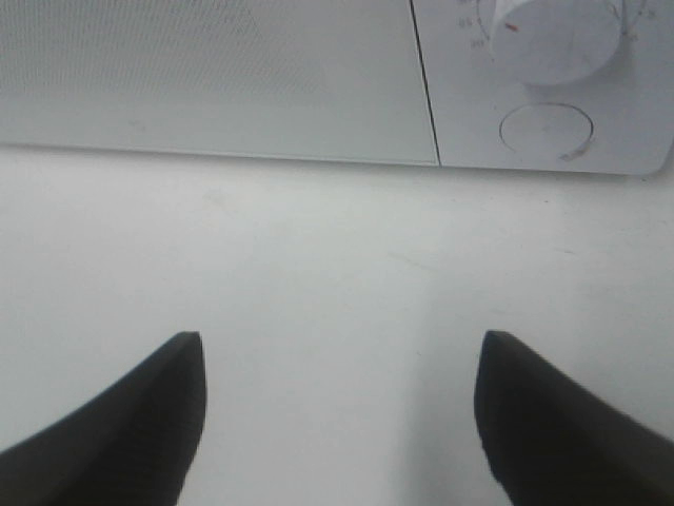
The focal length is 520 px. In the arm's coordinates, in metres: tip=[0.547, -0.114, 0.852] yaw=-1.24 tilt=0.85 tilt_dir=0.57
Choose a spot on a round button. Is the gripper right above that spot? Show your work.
Round button: at (547, 129)
Spot straight below the gripper: (400, 424)
Offset right in the image ≈ 0.072 m
Offset up in the image ≈ 0.109 m
Image right, in the arm's axes = (cos(yaw), sin(yaw)) = (cos(-1.24), sin(-1.24)) = (0.325, -0.946)
Image up, in the arm's axes = (-sin(yaw), cos(yaw)) = (0.946, 0.325)
Move = offset right * image right + offset up * image up = 0.072 * (0.325, -0.946) + 0.109 * (0.946, 0.325) = (0.127, -0.033) m
Goal = tip + move = (0.547, -0.114) + (0.127, -0.033) = (0.674, -0.147) m
Length of the move = sqrt(0.127^2 + (-0.033)^2) = 0.131 m
Lined up (within 0.02 m)? 0.131 >= 0.02, so no
